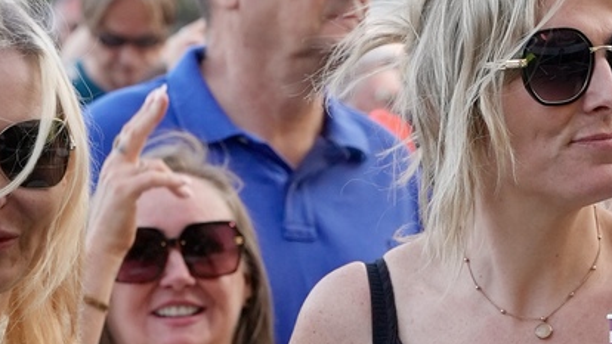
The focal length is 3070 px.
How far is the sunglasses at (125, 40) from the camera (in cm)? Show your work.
Edge pixels: (95, 38), (164, 42)
Physical size ~ 13.3 cm
Apparent size = sqrt((164 - 95)**2 + (42 - 38)**2) = 69 px
Distance from the camera = focal length * physical size / apparent size = 3070 * 13.3 / 69 = 591.8 cm
